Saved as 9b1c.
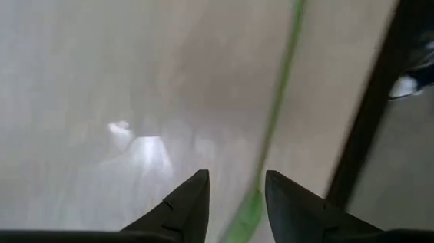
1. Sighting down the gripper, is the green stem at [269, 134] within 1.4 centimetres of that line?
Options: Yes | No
No
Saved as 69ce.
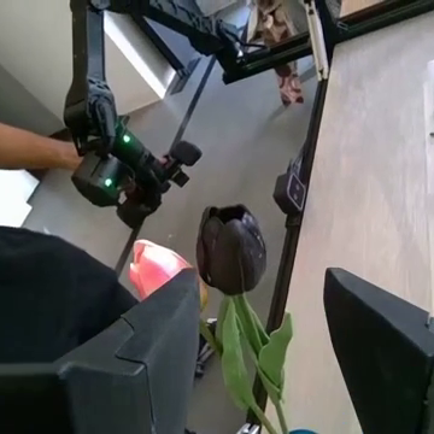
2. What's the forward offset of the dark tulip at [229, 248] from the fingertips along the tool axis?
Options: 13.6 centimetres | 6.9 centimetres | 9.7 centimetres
6.9 centimetres
